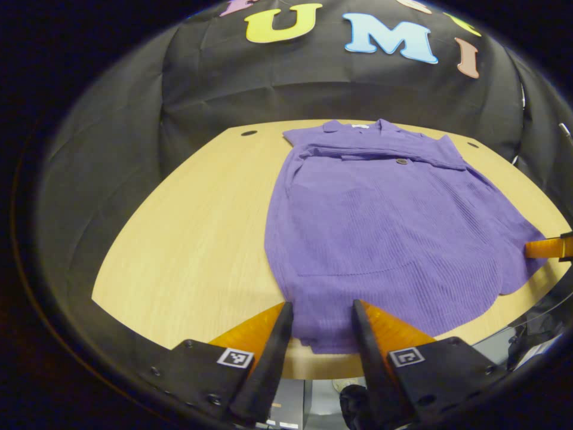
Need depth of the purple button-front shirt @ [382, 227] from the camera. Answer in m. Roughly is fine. approximately 0.21 m
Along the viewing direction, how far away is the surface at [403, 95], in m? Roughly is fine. approximately 0.52 m
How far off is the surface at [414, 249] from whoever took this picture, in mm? approximately 172 mm
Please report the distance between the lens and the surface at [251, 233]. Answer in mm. approximately 243 mm
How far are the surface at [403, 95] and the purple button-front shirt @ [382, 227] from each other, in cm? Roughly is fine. approximately 73 cm
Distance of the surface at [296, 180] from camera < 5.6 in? nope
